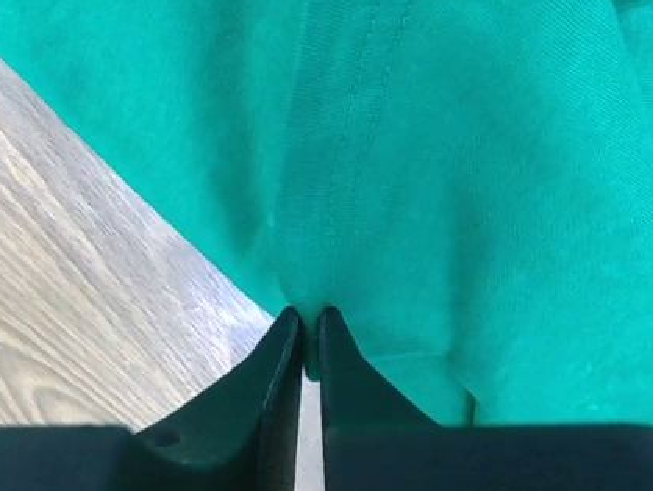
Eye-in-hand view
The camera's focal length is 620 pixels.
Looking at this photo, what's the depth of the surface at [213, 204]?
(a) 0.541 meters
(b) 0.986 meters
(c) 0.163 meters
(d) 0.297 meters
c
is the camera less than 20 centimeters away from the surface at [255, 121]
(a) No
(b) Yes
b
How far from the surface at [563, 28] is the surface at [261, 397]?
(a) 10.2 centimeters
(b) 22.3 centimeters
a
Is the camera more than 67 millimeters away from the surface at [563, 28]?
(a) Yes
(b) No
a
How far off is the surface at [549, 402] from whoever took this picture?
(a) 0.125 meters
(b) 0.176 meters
b
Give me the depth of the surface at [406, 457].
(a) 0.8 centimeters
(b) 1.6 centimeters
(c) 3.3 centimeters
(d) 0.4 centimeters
c
